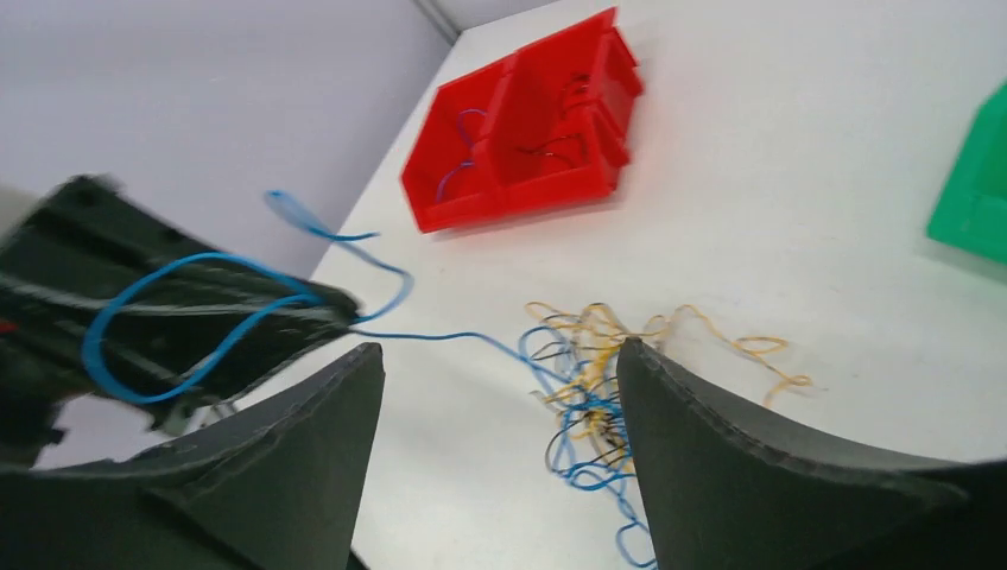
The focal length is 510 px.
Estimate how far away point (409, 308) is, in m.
0.57
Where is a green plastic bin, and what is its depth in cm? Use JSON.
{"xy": [967, 226], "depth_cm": 25.3}
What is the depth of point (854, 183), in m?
0.34
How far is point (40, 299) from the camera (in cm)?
18.2
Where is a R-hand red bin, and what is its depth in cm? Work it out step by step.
Position in the image: (519, 151)
Opposite edges: (404, 184), (642, 89)
Apparent size = √((642 - 404)² + (184 - 89)²) = 256 px
Physical size ≈ 26.6 cm
Depth = focal length × physical size / apparent size = 510 × 26.6 / 256 = 53.0 cm
